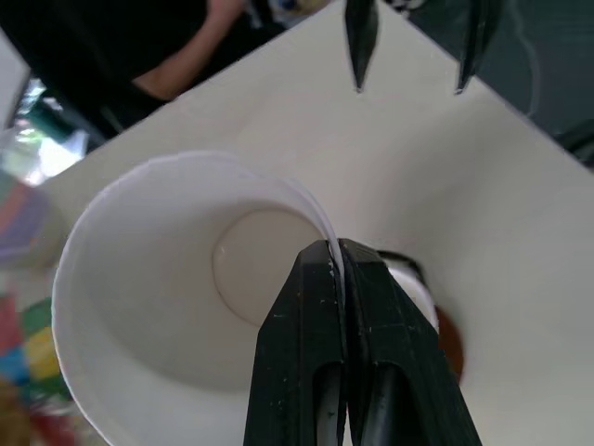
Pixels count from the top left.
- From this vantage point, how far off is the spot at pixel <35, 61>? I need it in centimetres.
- 80.7 centimetres
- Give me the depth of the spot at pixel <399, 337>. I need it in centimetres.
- 6.1 centimetres
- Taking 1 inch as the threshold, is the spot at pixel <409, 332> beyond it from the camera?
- yes
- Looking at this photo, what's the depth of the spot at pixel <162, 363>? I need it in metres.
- 0.108 metres
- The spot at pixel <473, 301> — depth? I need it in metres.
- 0.305 metres
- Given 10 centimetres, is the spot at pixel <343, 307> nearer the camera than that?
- yes
